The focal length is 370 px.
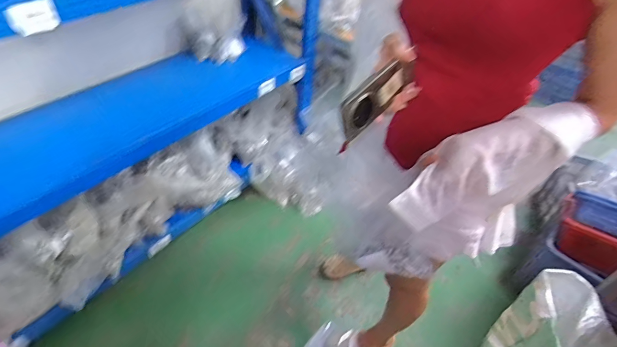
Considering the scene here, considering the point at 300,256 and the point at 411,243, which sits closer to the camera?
the point at 411,243

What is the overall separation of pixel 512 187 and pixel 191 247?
122.4cm

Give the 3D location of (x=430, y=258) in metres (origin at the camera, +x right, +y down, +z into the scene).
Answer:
(0.256, 0.179, 0.777)

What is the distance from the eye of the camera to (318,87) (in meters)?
2.166

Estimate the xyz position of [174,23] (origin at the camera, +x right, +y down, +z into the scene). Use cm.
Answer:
(-52.8, -59.2, 145.2)

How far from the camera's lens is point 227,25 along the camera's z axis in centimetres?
159.8

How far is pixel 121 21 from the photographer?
51.66 inches

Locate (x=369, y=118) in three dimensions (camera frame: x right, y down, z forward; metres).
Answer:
(0.095, -0.086, 0.581)

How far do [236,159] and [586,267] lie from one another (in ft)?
4.637

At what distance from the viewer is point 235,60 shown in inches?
63.79

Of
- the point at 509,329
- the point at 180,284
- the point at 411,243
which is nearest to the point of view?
the point at 411,243

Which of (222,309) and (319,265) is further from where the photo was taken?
(319,265)

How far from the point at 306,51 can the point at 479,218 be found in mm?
1275

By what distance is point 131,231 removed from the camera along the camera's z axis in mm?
1384

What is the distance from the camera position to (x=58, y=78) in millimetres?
1213

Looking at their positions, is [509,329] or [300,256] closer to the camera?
[509,329]

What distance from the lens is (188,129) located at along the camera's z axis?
155.9 centimetres

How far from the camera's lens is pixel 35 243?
1167 mm

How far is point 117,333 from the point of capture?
1.243 m

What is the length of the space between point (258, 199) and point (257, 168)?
0.501 feet

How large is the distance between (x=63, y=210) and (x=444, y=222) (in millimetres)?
1182

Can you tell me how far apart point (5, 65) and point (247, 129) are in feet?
3.065

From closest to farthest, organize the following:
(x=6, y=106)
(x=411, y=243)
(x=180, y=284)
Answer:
(x=411, y=243)
(x=6, y=106)
(x=180, y=284)
